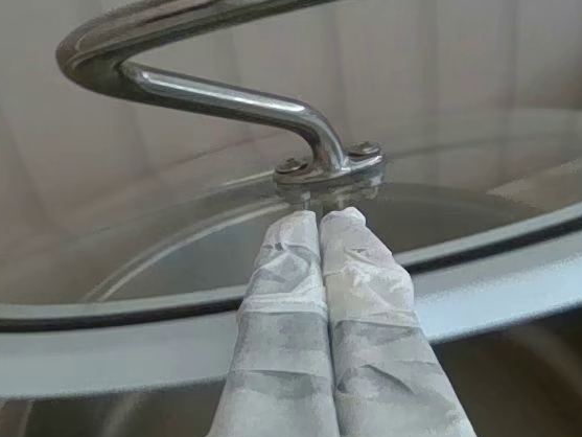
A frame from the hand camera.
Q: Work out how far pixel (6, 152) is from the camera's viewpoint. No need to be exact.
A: 413 mm
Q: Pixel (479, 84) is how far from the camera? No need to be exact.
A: 556 mm
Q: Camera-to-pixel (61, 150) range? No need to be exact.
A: 427 mm
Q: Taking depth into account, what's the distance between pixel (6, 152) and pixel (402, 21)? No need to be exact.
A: 285 mm
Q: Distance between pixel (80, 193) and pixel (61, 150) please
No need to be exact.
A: 33 mm
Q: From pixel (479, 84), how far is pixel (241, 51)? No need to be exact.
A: 208 mm
